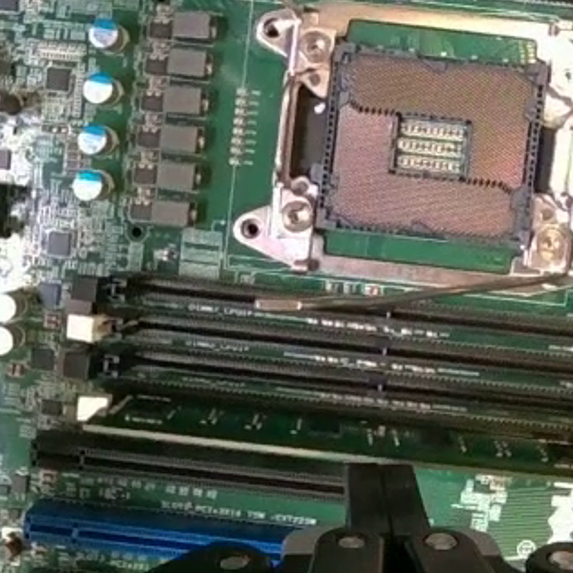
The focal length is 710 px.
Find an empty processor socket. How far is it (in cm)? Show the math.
Location: (431, 150)
Edge pixels: (332, 135), (535, 155)
Apparent span = √((535 - 332)² + (155 - 135)²) = 204 px
True span ≈ 5.6 cm
Distance from the camera = focal length · true span / apparent span = 710 · 5.6 / 204 = 19.5 cm
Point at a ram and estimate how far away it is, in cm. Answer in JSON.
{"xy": [347, 414], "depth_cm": 19.8}
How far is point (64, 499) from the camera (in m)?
0.203
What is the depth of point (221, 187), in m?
0.200
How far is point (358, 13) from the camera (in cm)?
19.8
